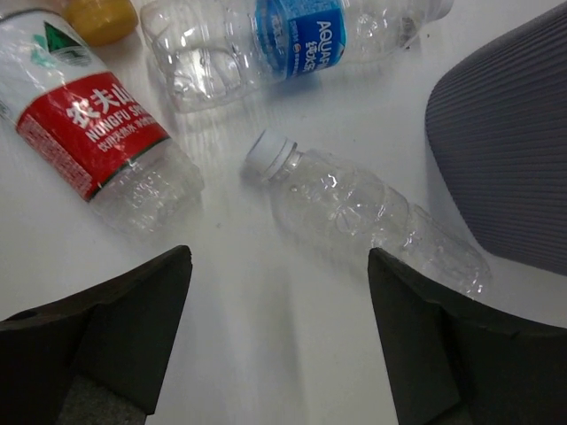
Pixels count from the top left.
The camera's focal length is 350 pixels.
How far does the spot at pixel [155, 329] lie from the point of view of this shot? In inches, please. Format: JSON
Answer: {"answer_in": 4.3}
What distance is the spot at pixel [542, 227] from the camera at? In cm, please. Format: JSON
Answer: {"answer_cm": 25.2}
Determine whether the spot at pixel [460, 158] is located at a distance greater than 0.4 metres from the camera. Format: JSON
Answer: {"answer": false}
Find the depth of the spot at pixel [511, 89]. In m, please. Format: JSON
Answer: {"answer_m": 0.228}
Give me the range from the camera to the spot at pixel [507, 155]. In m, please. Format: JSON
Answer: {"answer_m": 0.247}
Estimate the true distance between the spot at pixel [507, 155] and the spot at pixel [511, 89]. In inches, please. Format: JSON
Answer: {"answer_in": 1.8}
